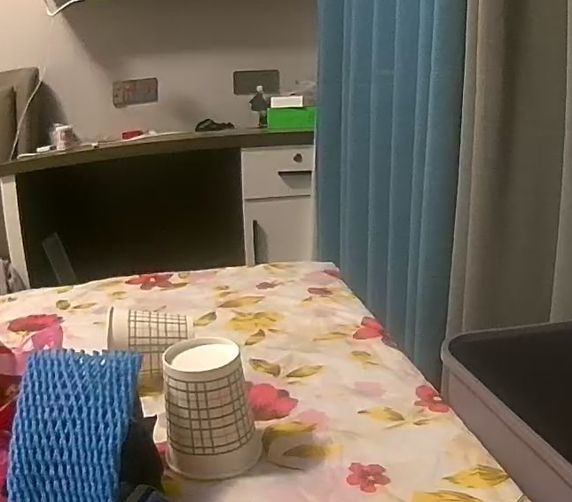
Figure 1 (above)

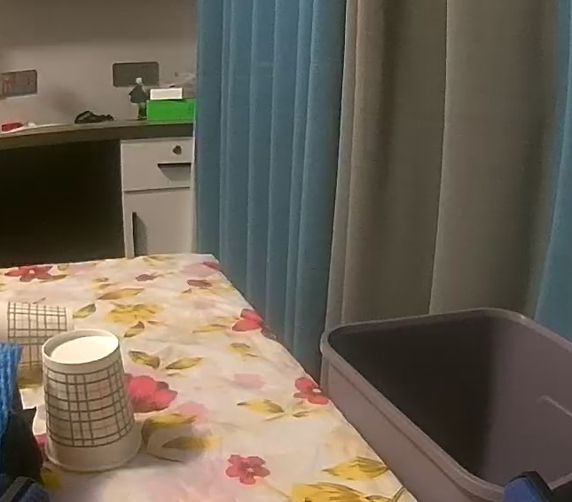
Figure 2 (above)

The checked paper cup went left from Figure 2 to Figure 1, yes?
no
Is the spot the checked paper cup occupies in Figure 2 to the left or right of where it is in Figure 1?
left
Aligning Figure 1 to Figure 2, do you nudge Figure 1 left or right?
left
